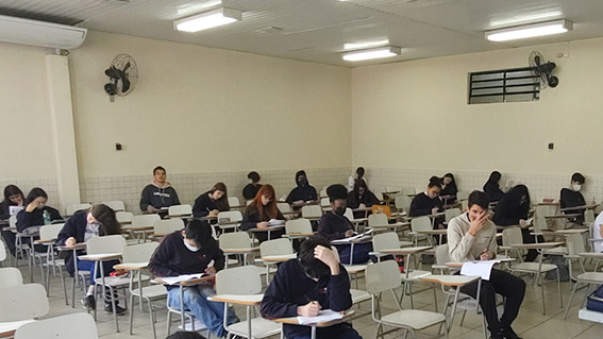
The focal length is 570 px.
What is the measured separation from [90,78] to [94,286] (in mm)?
4448

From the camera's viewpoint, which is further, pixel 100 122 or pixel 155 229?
pixel 100 122

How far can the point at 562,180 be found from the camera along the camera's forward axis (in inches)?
363

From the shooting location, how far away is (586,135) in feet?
29.3

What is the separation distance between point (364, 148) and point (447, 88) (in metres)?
2.49

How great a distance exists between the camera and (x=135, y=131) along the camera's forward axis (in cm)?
975

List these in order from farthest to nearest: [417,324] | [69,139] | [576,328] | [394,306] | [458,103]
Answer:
[458,103] → [69,139] → [394,306] → [576,328] → [417,324]

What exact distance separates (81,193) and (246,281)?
5854mm

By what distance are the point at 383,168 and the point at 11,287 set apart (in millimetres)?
9271

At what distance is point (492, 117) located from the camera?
10.3 meters

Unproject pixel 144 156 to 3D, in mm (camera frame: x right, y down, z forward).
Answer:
(-2464, -152, 9849)

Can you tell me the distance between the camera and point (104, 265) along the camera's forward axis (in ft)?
20.5

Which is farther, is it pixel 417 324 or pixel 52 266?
pixel 52 266

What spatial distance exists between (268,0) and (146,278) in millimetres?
3636

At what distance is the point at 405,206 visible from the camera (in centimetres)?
1067

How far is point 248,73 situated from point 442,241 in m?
5.39

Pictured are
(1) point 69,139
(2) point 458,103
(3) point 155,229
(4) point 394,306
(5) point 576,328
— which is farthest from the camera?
(2) point 458,103

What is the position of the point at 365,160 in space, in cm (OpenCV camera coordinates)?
(148, -17, 1278)

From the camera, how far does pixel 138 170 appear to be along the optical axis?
32.1 feet

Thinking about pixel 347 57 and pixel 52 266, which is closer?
pixel 52 266

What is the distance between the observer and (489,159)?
409 inches

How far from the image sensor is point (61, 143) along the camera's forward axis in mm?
8930

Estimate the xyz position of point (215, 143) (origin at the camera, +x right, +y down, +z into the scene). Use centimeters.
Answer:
(-145, -41, 1064)
